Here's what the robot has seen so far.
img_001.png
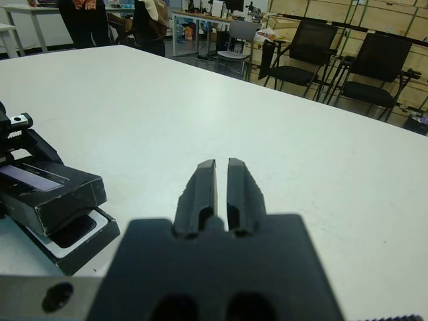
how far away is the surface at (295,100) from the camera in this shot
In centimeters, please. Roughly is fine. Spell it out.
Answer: fifty-two centimetres
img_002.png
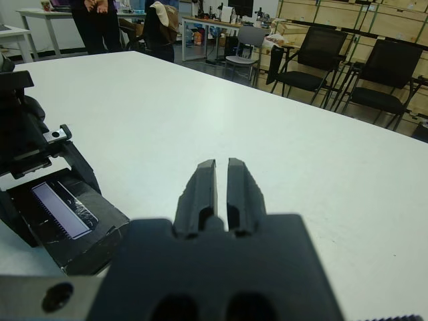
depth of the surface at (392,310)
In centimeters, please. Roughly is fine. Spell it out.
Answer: sixteen centimetres
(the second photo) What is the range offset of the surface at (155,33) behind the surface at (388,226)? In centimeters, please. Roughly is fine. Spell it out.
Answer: one hundred sixty-three centimetres
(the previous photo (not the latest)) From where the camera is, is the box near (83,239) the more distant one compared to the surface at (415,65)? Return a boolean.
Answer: false
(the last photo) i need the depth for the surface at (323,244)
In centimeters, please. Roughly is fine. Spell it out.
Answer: twenty centimetres
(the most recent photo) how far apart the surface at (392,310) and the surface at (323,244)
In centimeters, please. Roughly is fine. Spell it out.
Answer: seven centimetres
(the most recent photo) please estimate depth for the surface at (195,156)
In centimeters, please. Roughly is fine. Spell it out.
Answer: thirty centimetres
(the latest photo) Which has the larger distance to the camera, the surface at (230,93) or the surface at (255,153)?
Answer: the surface at (230,93)
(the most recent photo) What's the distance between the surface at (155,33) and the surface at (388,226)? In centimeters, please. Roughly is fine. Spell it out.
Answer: two hundred twenty-nine centimetres
